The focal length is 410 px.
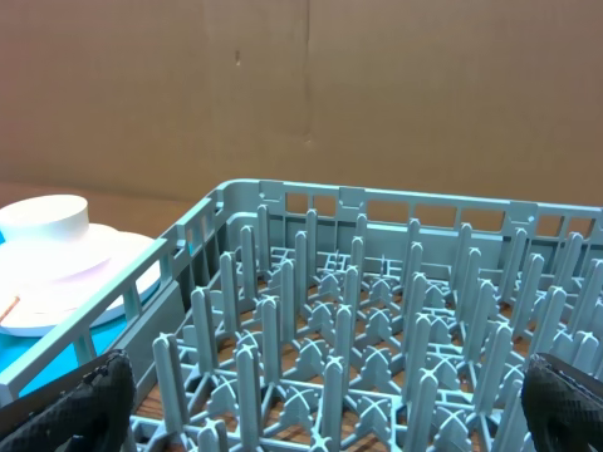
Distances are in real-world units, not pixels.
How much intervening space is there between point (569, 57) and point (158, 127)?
0.58 meters

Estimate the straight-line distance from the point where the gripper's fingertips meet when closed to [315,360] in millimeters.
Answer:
245

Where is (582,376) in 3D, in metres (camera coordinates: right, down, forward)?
(0.054, 0.029, 0.074)

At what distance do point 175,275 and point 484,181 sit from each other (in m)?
0.42

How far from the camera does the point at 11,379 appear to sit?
0.21 m

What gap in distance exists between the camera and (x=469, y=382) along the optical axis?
32.8 centimetres

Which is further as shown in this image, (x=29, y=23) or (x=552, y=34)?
(x=29, y=23)

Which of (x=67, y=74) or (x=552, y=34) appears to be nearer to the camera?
(x=552, y=34)

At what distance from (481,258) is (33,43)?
72.4cm

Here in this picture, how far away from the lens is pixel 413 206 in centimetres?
44.3

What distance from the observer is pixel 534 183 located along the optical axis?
1.752 ft

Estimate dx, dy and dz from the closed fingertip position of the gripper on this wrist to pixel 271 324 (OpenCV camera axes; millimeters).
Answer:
(-27, 36, 201)

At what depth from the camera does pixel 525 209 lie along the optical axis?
41.9 cm

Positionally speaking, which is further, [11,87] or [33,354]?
[11,87]

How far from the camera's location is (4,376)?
0.21 meters

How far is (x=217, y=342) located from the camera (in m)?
0.36

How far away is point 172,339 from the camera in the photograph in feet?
0.81

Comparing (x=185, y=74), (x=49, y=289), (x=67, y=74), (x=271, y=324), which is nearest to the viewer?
(x=271, y=324)

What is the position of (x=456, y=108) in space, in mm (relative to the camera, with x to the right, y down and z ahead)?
(205, -155, 523)

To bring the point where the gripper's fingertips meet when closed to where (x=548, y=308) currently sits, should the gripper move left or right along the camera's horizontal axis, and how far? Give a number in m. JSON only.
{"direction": "right", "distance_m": 0.188}

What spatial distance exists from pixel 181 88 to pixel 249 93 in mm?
107

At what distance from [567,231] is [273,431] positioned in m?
0.36

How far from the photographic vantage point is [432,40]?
49.8 centimetres

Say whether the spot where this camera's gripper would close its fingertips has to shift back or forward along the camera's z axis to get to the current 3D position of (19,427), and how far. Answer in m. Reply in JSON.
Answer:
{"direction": "back", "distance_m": 0.030}

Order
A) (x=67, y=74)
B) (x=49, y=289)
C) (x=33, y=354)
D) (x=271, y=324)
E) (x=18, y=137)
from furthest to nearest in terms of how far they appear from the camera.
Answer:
(x=18, y=137) > (x=67, y=74) > (x=49, y=289) > (x=271, y=324) > (x=33, y=354)

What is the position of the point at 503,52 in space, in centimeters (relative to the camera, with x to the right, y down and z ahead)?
(24.8, -21.4, 48.2)

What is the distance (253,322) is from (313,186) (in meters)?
0.16
